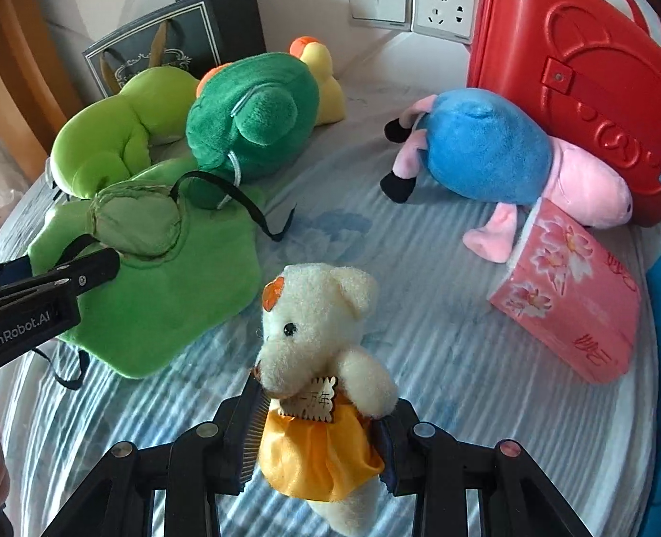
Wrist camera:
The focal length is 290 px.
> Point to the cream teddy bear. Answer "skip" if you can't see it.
x=317, y=325
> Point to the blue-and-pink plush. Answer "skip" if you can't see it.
x=493, y=158
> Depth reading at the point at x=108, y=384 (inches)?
6.2 inches
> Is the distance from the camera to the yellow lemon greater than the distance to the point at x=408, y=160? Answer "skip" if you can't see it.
skip
